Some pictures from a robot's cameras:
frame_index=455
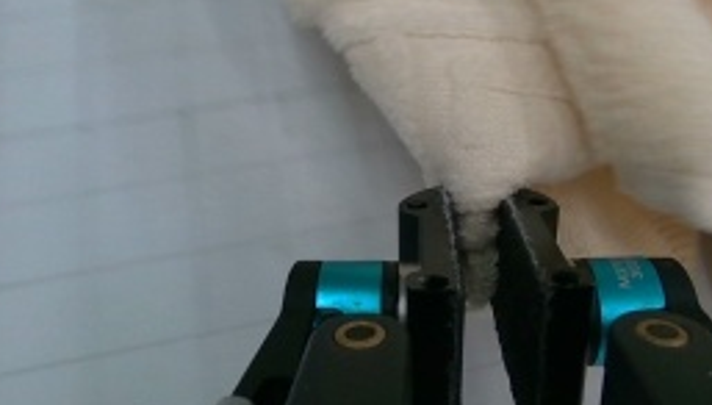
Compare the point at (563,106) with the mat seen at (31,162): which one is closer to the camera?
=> point at (563,106)
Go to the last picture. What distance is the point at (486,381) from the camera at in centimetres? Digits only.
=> 11.9
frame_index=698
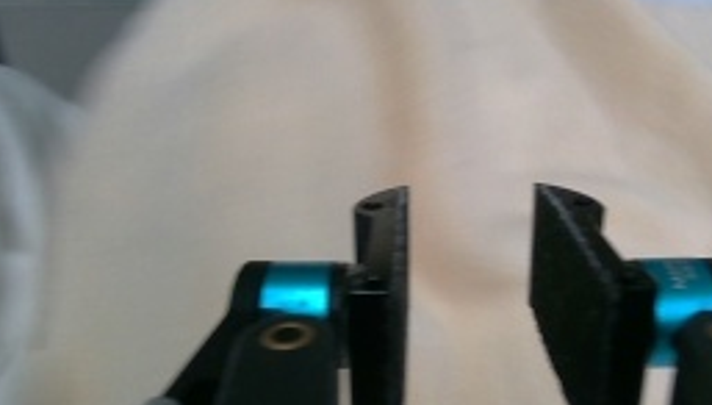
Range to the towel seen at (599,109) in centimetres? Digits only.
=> 33.4
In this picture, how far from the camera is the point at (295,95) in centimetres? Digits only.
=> 32.8
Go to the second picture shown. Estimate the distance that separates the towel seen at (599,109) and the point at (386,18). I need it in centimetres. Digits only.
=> 14.1
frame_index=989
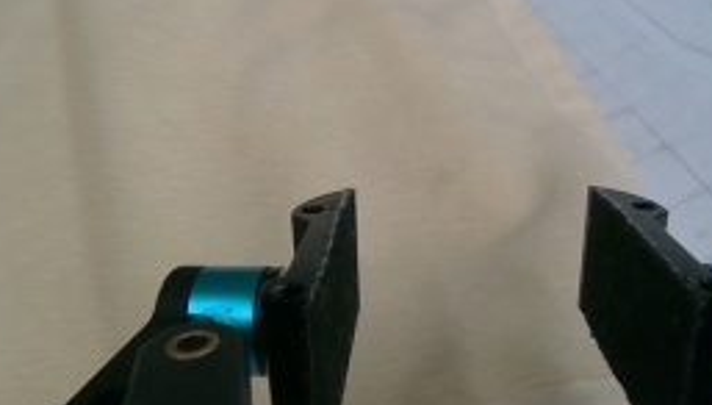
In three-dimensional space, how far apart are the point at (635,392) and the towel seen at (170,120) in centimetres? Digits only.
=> 19.3
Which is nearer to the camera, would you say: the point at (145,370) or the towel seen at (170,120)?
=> point at (145,370)
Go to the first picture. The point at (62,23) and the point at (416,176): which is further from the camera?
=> point at (62,23)
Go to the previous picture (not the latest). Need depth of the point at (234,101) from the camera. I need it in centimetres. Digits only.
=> 32.4
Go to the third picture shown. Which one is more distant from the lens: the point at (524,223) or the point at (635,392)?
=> point at (524,223)
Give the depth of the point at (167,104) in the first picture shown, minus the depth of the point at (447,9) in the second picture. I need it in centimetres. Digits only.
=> -22.8
